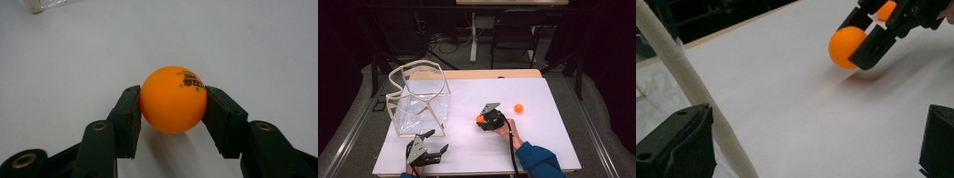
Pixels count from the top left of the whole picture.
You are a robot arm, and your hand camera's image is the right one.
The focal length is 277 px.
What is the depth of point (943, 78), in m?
0.278
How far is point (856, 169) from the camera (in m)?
0.195
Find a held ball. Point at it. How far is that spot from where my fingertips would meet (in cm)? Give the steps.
Where the fingertips would meet: at (823, 124), depth: about 11.2 cm
Held ball: at (846, 46), depth: about 25.6 cm
Ahead = object depth - fingertip depth = 25.6 - 11.2 = 14.4 cm
Right of the fingertips: about 3.4 cm
Down from the fingertips: about -7.0 cm
Distance = sqrt(ahead^2 + right^2 + down^2) = sqrt(14.4^2 + 3.4^2 + (-7.0)^2) = 16.4 cm
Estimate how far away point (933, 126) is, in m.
0.089
